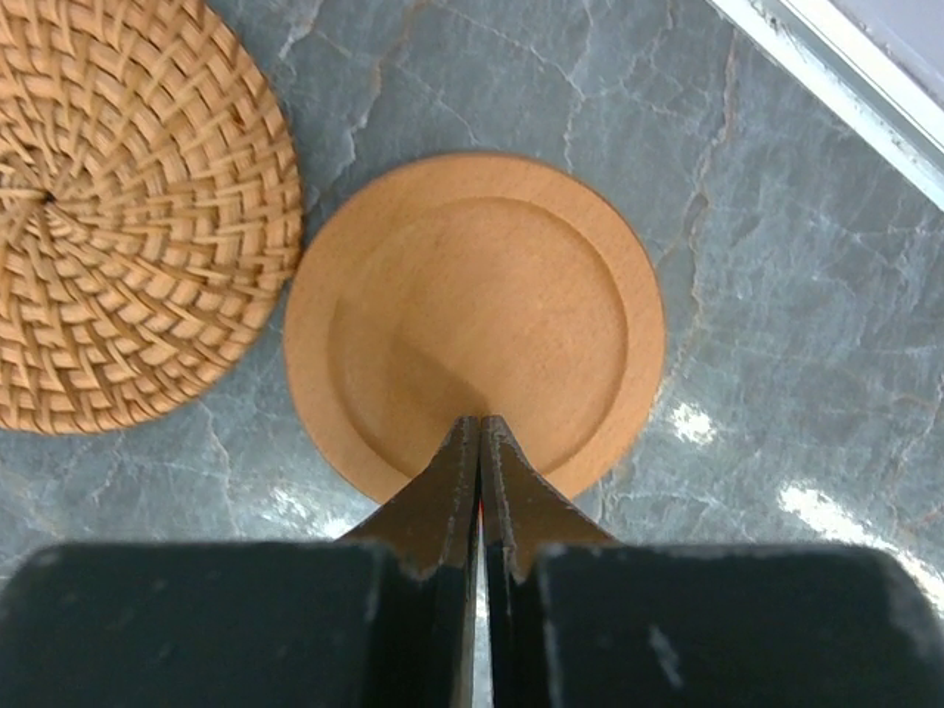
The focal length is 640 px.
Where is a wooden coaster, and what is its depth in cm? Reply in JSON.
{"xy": [474, 309], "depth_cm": 14.8}
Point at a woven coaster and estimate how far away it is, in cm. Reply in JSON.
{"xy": [83, 205], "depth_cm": 13.6}
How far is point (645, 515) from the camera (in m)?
0.172
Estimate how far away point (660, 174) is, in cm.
15.3
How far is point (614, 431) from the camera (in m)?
0.157
